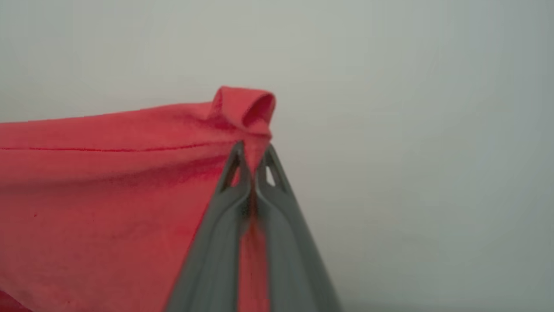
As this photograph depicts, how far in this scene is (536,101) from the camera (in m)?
0.28

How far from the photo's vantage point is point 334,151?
31.7 cm

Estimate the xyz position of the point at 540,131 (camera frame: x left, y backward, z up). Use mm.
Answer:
(-264, -299, 25)

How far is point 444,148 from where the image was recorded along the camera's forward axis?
0.31 metres

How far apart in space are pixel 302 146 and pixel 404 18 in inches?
6.03

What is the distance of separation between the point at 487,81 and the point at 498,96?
2.0cm

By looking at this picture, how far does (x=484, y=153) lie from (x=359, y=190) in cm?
13.2

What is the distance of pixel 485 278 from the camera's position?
1.366ft

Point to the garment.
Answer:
(54, 189)

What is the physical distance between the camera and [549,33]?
0.25 meters

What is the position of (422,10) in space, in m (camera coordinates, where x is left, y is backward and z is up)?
(-0.124, -0.242, 0.124)

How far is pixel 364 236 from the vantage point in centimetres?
38.2

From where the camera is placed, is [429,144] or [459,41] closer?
[459,41]

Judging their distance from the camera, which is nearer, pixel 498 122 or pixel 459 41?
pixel 459 41

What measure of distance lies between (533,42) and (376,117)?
145mm

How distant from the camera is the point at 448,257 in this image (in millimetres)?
397

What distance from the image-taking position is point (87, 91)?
284mm

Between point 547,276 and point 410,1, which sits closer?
point 410,1
